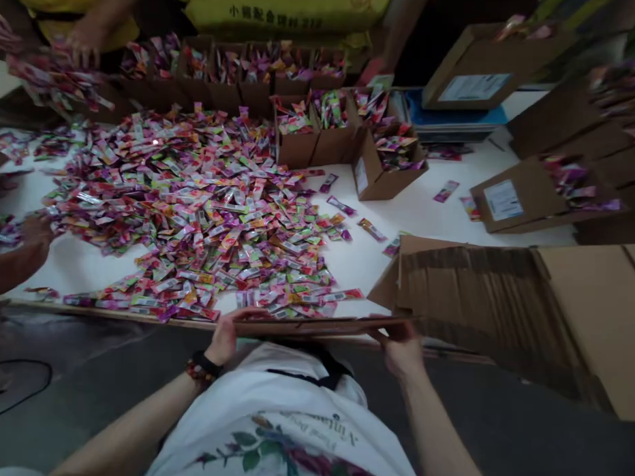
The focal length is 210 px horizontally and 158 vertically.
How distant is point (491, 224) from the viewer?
787 mm

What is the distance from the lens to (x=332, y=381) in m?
0.36

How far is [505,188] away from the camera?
737mm

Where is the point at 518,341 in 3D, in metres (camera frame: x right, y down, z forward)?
(0.273, 0.195, 0.394)

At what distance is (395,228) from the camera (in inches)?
29.36

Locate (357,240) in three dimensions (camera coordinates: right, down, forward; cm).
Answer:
(11.1, 1.2, 70.3)

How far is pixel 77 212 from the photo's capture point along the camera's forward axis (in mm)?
468

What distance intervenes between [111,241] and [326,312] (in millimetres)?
726

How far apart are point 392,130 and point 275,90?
0.41 metres

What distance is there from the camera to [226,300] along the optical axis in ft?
1.87

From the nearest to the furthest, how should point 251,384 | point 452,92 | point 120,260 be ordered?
point 251,384 → point 120,260 → point 452,92

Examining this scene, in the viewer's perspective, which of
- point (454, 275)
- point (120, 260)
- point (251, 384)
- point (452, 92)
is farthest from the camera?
point (452, 92)

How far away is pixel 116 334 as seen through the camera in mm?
612

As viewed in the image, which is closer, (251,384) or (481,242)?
(251,384)

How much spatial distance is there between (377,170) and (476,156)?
501mm

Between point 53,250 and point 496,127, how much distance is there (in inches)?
60.58

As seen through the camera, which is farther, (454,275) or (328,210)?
(328,210)

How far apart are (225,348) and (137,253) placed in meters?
0.53

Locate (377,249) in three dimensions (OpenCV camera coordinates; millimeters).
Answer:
(166, 43, 705)

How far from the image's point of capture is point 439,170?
853 mm

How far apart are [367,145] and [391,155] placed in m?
0.07

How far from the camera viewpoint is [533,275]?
379 mm
